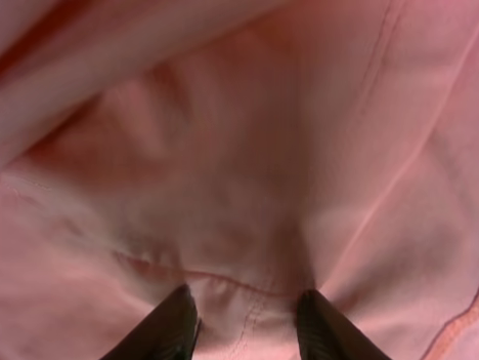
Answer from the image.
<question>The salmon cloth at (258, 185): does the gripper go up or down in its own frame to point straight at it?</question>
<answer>Up.</answer>
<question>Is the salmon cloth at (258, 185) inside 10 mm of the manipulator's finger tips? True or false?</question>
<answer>False.</answer>
